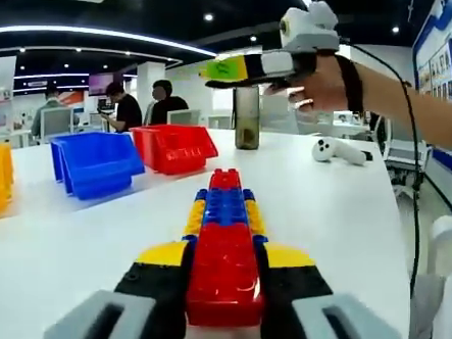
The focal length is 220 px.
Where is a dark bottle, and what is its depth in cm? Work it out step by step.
Pixel: (246, 117)
Edges: (234, 117), (259, 117)
Apparent size = 259 - 234 = 25 px
True size ~ 7.4 cm
Depth = focal length * true size / apparent size = 220 * 7.4 / 25 = 65.1 cm
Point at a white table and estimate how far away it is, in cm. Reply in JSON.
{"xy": [60, 240], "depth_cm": 15.1}
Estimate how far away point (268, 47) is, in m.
4.979
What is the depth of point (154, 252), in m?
0.090
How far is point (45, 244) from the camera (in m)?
0.138
